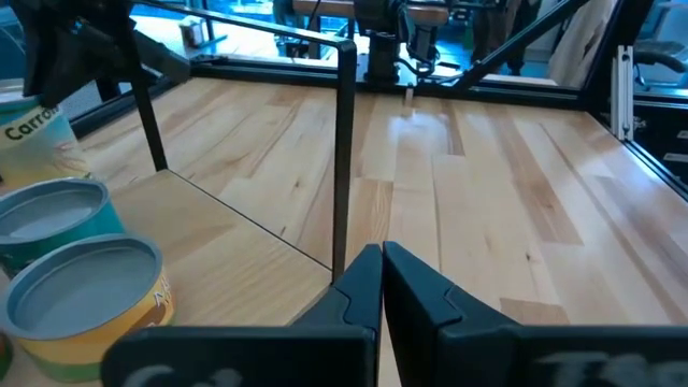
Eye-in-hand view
Query: Is the spot at pixel (360, 287) in front of the spot at pixel (421, 232), as seen from the camera? Reply YES or NO.
Result: YES
Query: Camera-to-spot at pixel (458, 124) range? A rough figure will do. Answer in a sentence.
Result: The distance between the lens and the spot at pixel (458, 124) is 533mm.
Query: Work out how far the spot at pixel (593, 287) is from the camera's viewpoint. A rough figure will do. Answer in a sentence.
Result: Relative to the camera, the spot at pixel (593, 287) sits at a depth of 275mm.
Query: Tell me the distance from the viewpoint to the spot at pixel (30, 284). A rough figure will do. Answer in a sentence.
Result: The range from the camera to the spot at pixel (30, 284) is 164mm.
